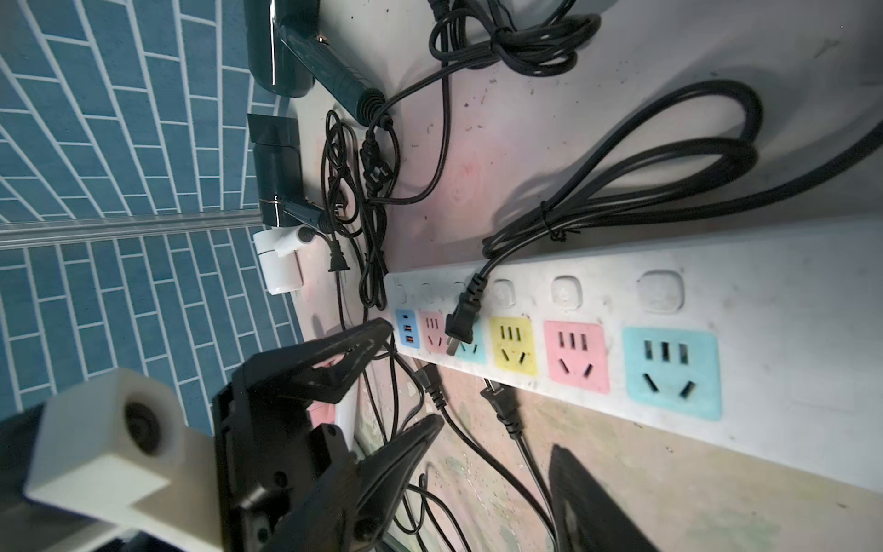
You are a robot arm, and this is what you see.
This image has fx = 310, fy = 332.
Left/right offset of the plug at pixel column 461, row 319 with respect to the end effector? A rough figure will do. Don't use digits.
One centimetre right
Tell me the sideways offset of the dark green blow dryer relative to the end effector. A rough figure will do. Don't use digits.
Sixteen centimetres left
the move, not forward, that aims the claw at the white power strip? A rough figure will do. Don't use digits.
Eleven centimetres right, four centimetres up
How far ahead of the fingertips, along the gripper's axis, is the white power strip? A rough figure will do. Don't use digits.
Three centimetres
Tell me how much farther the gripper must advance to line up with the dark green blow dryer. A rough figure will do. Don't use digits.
Thirty-three centimetres
